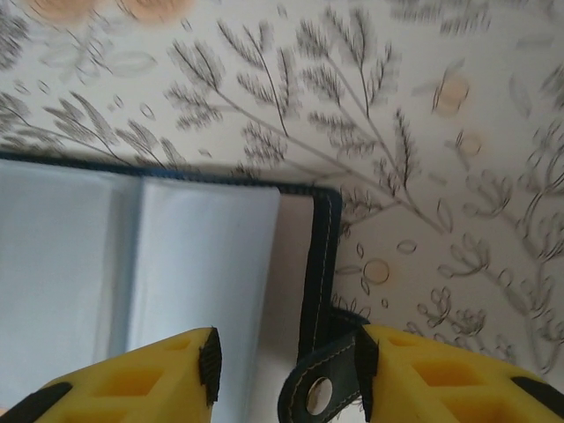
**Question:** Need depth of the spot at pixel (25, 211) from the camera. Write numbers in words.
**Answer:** thirteen centimetres

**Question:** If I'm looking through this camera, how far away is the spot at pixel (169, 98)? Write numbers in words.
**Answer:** thirteen centimetres

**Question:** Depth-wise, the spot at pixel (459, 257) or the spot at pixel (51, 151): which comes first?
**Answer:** the spot at pixel (459, 257)

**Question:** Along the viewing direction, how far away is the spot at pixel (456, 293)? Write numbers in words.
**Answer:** twelve centimetres

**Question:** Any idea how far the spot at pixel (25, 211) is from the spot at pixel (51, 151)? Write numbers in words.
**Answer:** three centimetres

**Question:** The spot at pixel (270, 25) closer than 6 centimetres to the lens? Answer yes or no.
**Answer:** no

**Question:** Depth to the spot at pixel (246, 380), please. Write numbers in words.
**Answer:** twelve centimetres

